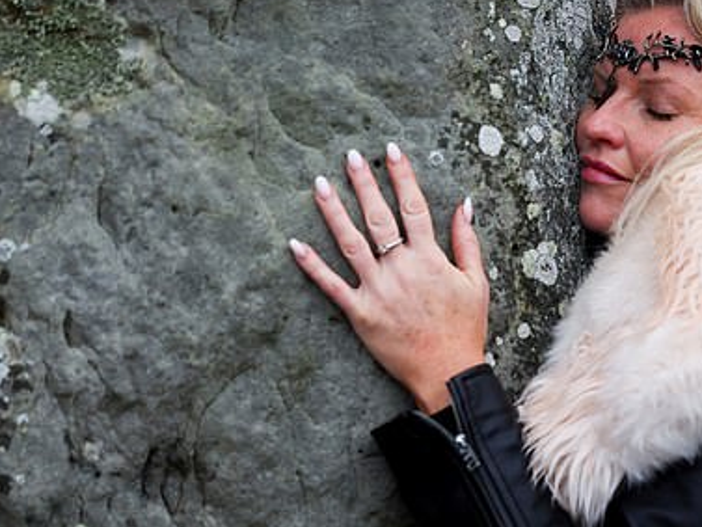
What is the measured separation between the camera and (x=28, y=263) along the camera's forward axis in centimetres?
205

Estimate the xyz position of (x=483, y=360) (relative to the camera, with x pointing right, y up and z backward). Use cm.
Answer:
(22, -16, -211)

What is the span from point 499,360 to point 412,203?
0.32 metres

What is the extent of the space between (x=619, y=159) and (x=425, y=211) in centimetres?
41

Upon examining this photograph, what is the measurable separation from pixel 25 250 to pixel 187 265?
250 millimetres

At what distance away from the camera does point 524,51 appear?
7.48 feet

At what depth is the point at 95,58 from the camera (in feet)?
6.86

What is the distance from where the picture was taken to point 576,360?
2126 mm

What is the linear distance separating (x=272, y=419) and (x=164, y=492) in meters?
0.21

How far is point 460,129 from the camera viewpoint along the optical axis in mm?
2216

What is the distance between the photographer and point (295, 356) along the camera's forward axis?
2125 mm

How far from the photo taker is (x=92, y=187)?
6.82 feet

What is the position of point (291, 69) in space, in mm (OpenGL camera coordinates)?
(-98, 322, -2157)

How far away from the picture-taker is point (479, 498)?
1.99 meters

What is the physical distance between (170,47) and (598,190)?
31.9 inches

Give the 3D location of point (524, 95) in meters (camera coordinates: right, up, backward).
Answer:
(0.31, 0.30, -2.28)

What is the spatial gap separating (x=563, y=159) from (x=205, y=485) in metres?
0.86

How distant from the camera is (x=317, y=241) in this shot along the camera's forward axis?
84.3 inches
